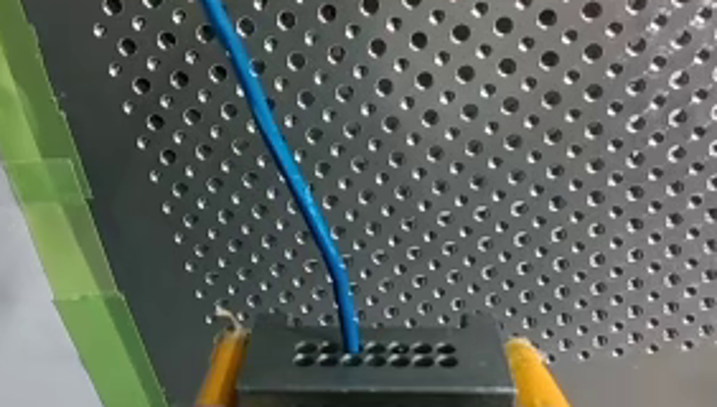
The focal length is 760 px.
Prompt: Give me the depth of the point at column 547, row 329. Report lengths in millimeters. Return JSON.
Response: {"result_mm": 458}

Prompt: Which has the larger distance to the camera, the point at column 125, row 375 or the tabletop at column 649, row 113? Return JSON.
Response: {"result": "point at column 125, row 375"}

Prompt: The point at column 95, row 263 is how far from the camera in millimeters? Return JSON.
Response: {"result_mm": 450}

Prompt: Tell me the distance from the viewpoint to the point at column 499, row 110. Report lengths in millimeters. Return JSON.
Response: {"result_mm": 386}

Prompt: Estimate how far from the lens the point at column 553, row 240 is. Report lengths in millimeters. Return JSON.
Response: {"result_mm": 423}

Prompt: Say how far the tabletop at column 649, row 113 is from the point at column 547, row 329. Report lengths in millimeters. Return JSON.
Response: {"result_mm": 146}

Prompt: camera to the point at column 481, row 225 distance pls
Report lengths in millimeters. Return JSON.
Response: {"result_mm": 421}

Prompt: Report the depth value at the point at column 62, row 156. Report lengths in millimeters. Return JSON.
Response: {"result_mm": 415}

